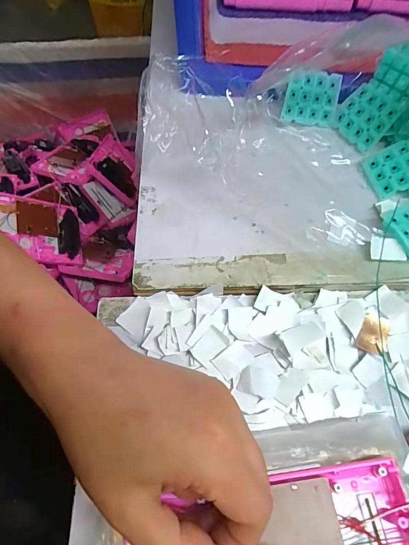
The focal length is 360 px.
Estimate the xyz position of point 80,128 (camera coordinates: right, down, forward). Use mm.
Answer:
(-347, -404, 1011)

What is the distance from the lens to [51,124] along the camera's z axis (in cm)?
107.6

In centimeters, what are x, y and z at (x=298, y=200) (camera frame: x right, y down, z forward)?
(9.0, -6.9, 34.6)

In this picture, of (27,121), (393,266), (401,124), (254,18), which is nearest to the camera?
(393,266)

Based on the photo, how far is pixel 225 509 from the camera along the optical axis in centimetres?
15.9

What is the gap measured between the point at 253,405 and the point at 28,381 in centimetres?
15.7

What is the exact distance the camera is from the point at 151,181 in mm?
358

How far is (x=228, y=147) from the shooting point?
0.316 m

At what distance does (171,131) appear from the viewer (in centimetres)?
31.4

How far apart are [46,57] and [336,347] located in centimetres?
101.0

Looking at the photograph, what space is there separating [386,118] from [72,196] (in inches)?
24.26

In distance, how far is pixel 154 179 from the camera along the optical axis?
0.358 m

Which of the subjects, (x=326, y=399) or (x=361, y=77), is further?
(x=361, y=77)

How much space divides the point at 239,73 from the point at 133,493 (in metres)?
0.393

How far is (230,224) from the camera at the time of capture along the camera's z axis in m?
0.333

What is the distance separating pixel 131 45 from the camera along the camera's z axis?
34.54 inches

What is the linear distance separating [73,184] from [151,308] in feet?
1.970

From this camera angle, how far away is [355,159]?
1.206 ft

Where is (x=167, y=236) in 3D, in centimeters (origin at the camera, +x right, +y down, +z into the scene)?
(-3.3, -3.3, 32.9)

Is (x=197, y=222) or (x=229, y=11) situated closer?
(x=197, y=222)

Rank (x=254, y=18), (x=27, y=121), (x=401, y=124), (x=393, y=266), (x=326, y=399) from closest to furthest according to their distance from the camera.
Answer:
(x=326, y=399)
(x=393, y=266)
(x=401, y=124)
(x=254, y=18)
(x=27, y=121)

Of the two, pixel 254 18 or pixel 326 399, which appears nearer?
pixel 326 399

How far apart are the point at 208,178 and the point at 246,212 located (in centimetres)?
5.0
